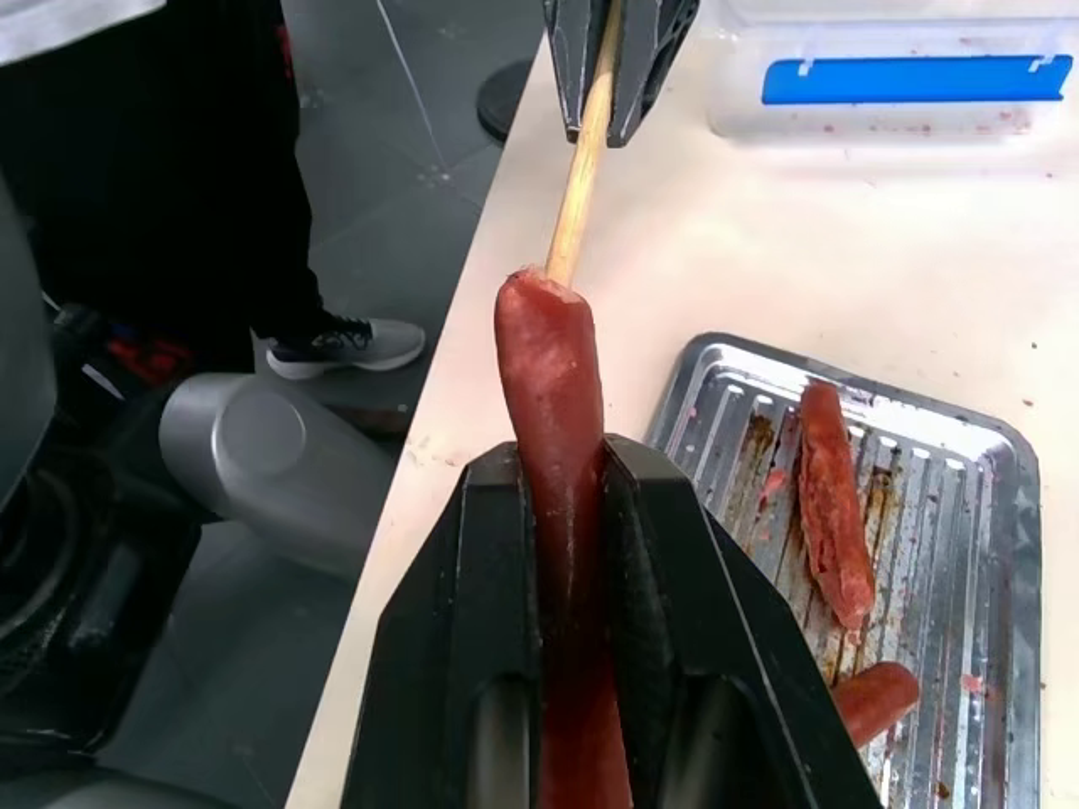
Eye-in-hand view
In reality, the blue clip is 2.2 centimetres wide.
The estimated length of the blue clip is 15.2 centimetres.
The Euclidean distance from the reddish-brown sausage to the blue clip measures 34.9 centimetres.
